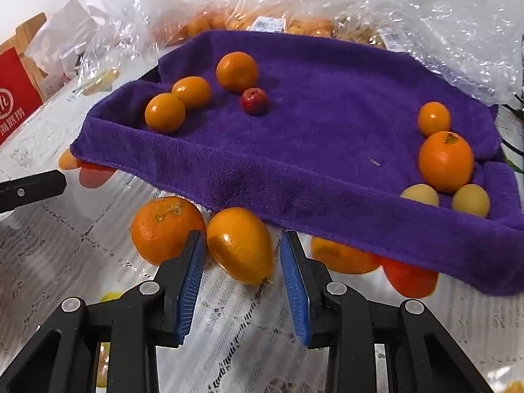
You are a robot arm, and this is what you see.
**Picture this frame reflected across its horizontal center line. On which side of the round orange at (165, 229), right or left, does the small red fruit at (253, 101) land?
(A) left
(B) right**
(B) right

**Is a small leftward camera yaw a good way to centre the round orange at (165, 229)?
(A) yes
(B) no**
(A) yes

**Would a camera move just long enough to touch the small red fruit at (253, 101) be too short to touch the oval orange at (239, 244)?
(A) yes
(B) no**
(B) no

**In a depth image where larger numbers mean farther from the camera, which would have the larger value, the small red fruit at (253, 101) or the round orange at (165, 229)?
(A) the round orange
(B) the small red fruit**
(B) the small red fruit

